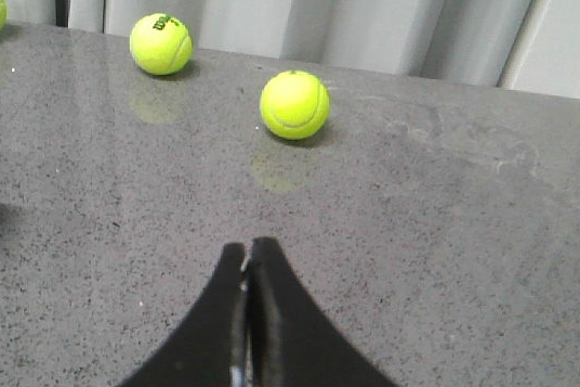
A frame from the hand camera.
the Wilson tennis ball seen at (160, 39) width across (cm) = 7
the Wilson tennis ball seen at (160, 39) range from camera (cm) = 57
